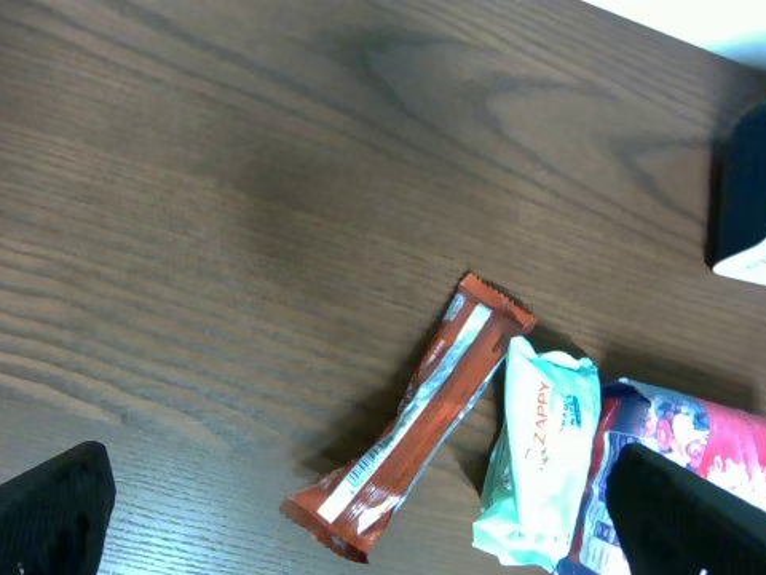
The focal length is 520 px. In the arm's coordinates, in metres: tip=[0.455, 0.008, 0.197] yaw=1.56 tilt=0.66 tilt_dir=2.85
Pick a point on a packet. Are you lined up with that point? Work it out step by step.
Packet: pixel (343, 508)
Spot straight below the gripper: (281, 407)
Offset right in the image ≈ 0.030 m
Offset up in the image ≈ -0.047 m
Image right, in the arm's axes = (cos(yaw), sin(yaw)) = (cos(1.56), sin(1.56)) = (0.011, 1.000)
Image up, in the arm's axes = (-sin(yaw), cos(yaw)) = (-1.000, 0.011)
Move = offset right · image right + offset up · image up = 0.030 · (0.011, 1.000) + (-0.047) · (-1.000, 0.011) = (0.047, 0.029) m
Goal = tip + move = (0.455, 0.008) + (0.047, 0.029) = (0.502, 0.037) m
Distance to move = √(0.047² + 0.029²) = 0.055 m
Lined up (within 0.02 m)? 0.055 ≥ 0.02, so no
